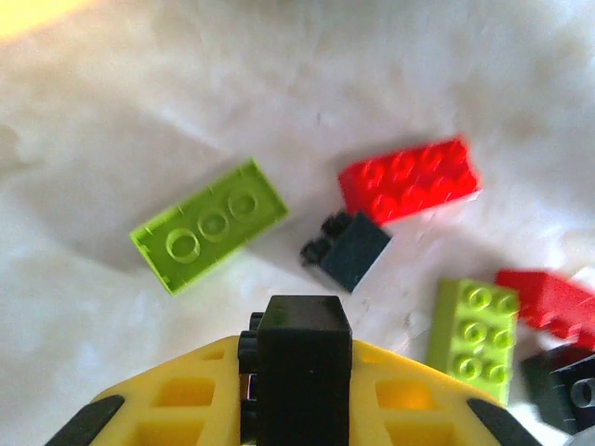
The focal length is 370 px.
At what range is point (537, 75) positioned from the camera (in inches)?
8.68

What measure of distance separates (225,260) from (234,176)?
1.56 inches

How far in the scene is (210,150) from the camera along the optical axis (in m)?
0.177

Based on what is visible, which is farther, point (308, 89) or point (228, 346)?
point (308, 89)

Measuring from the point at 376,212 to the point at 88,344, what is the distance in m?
0.139

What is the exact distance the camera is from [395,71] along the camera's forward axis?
0.202 metres

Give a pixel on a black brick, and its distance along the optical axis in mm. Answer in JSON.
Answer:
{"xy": [306, 345], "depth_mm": 64}

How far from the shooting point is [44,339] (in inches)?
6.07

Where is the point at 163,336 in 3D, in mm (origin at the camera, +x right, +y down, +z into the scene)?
(-57, 50, 163)

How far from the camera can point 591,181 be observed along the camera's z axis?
218mm

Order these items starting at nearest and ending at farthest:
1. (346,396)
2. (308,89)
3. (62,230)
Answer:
(346,396) < (62,230) < (308,89)

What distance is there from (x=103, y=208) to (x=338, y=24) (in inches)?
6.10

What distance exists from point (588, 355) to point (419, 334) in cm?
8.2

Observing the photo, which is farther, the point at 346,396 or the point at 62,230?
the point at 62,230

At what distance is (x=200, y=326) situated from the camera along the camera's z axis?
167 millimetres

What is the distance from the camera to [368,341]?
181 mm

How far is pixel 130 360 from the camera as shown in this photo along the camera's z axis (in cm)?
16.0

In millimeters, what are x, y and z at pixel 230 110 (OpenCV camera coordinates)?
(-30, -58, 182)
